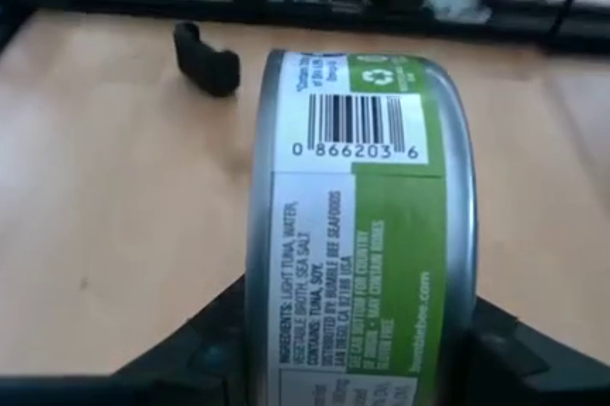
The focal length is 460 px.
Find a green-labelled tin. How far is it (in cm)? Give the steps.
Pixel: (363, 257)
Edge pixels: (248, 244), (474, 250)
Apparent span = sqrt((474 - 248)^2 + (250 - 244)^2) = 226 px
True span ≈ 3.5 cm
Depth = focal length * true span / apparent span = 460 * 3.5 / 226 = 7.1 cm
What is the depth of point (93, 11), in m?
0.442
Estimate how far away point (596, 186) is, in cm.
33.2
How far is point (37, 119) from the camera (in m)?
0.334
